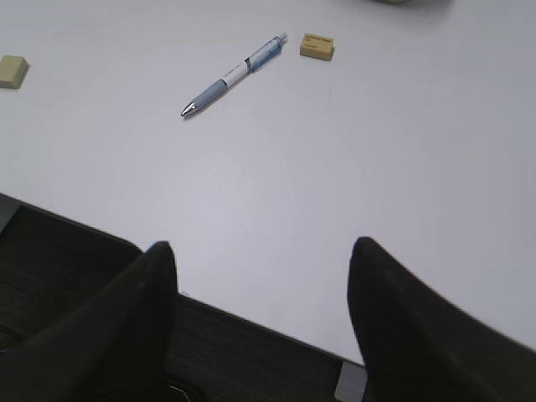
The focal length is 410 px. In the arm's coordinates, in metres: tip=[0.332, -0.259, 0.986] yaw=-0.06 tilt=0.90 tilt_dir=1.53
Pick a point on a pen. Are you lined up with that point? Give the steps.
Pen: pixel (272, 48)
Going straight down, the gripper lands at: (269, 383)
Error right in the picture ~ 0.010 m
Error up in the picture ~ 0.288 m
Picture right, in the arm's axes = (cos(yaw), sin(yaw)) = (cos(-0.06), sin(-0.06)) = (0.998, -0.060)
Picture up, in the arm's axes = (-sin(yaw), cos(yaw)) = (0.060, 0.998)
Move = error right * picture right + error up * picture up = 0.010 * (0.998, -0.060) + 0.288 * (0.060, 0.998) = (0.027, 0.287) m
New position = tip + move = (0.332, -0.259) + (0.027, 0.287) = (0.359, 0.028) m
Length of the move = sqrt(0.027**2 + 0.287**2) = 0.288 m
Lined up (within 0.02 m)? 0.288 >= 0.02, so no
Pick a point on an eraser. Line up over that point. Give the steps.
Eraser: pixel (13, 66)
Going straight down, the gripper lands at: (269, 383)
Error right in the picture ~ -0.245 m
Error up in the picture ~ 0.262 m
Picture right, in the arm's axes = (cos(yaw), sin(yaw)) = (cos(-0.06), sin(-0.06)) = (0.998, -0.060)
Picture up, in the arm's axes = (-sin(yaw), cos(yaw)) = (0.060, 0.998)
Move = error right * picture right + error up * picture up = -0.245 * (0.998, -0.060) + 0.262 * (0.060, 0.998) = (-0.229, 0.276) m
New position = tip + move = (0.332, -0.259) + (-0.229, 0.276) = (0.103, 0.017) m
Length of the move = sqrt((-0.229)**2 + 0.276**2) = 0.359 m
Lined up before moving (within 0.02 m)? 0.359 >= 0.02, so no
